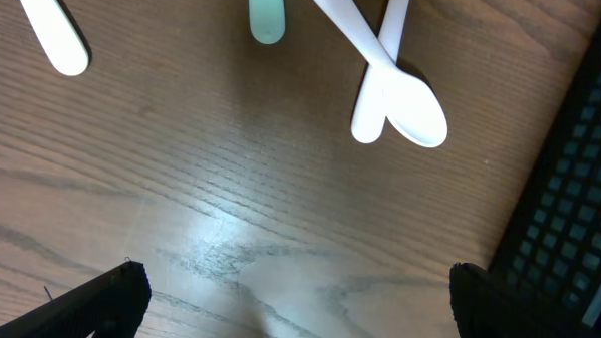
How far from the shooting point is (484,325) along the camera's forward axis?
8.2cm

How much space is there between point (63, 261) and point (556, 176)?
351mm

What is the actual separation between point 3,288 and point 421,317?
0.314m

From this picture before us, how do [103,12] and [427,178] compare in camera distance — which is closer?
[103,12]

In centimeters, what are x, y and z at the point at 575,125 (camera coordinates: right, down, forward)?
(18.7, -2.9, 22.2)

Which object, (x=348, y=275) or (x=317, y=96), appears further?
(x=348, y=275)

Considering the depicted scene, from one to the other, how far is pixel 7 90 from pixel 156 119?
0.094 meters

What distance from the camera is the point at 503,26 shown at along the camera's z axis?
0.729 ft

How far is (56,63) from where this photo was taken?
20.1 cm

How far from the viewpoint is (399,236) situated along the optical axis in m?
0.246

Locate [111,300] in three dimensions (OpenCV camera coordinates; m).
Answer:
(-0.046, 0.032, 0.078)

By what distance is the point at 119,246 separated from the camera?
230mm

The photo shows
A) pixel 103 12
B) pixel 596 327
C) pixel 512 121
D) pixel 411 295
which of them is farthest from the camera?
pixel 411 295

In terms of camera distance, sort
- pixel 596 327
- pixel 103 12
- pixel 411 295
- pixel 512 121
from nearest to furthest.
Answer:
pixel 596 327 → pixel 103 12 → pixel 512 121 → pixel 411 295

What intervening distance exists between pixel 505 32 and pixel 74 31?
11.13 inches

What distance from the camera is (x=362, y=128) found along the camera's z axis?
8.85 inches

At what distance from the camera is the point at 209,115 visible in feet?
0.712

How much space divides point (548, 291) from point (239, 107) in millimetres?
230

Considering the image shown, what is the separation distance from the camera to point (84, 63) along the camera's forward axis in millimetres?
202

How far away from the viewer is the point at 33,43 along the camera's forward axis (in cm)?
19.9

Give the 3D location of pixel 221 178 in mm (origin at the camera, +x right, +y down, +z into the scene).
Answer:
(-55, 6, 226)

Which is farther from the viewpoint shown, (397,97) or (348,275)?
(348,275)

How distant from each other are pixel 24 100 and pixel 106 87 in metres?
0.053
